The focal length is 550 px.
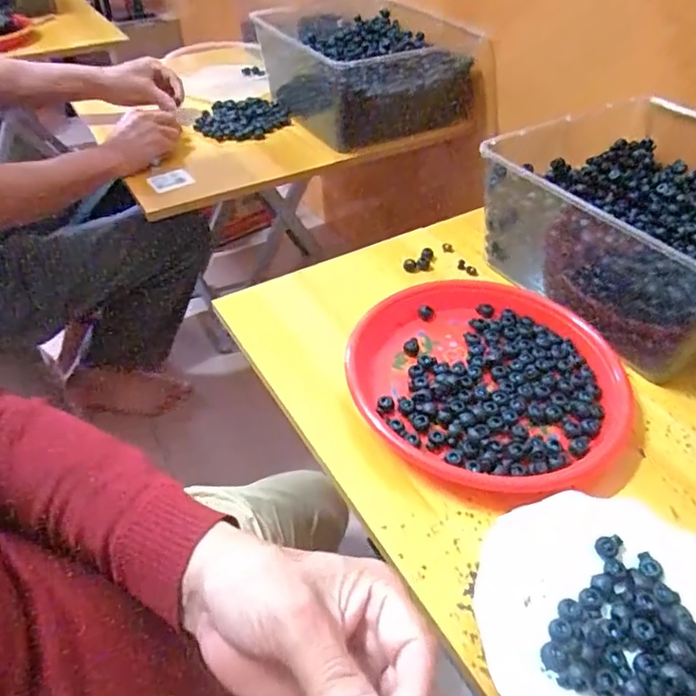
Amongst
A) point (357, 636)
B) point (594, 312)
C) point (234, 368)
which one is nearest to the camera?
point (357, 636)

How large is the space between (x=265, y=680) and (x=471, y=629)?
0.170 m

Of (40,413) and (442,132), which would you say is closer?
(40,413)

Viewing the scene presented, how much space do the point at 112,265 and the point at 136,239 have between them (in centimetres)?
6.6

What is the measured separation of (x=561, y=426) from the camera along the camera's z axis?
1.586 ft

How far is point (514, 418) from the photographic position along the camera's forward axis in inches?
19.13

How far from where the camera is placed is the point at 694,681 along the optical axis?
1.100 ft

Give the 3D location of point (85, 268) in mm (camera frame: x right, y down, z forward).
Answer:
(-439, -133, 907)

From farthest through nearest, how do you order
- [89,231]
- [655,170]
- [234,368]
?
[234,368] > [89,231] > [655,170]

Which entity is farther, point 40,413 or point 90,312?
point 90,312

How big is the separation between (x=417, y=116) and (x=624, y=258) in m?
0.575

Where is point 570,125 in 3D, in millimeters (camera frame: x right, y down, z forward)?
(296, -297, 723)

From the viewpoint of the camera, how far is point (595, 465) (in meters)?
0.438

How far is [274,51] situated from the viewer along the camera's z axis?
1.008 metres

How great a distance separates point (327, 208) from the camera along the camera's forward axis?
155.9cm

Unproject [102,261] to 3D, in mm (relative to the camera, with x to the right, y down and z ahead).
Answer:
(-414, -146, 914)

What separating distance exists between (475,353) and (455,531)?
0.186m

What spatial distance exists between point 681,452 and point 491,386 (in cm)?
16.9

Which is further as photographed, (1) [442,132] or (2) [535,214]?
(1) [442,132]

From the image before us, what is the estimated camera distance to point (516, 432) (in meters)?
0.476

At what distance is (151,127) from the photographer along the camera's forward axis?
0.797 metres

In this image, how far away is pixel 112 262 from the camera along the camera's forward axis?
0.925 metres

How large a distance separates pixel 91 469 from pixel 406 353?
1.020 ft
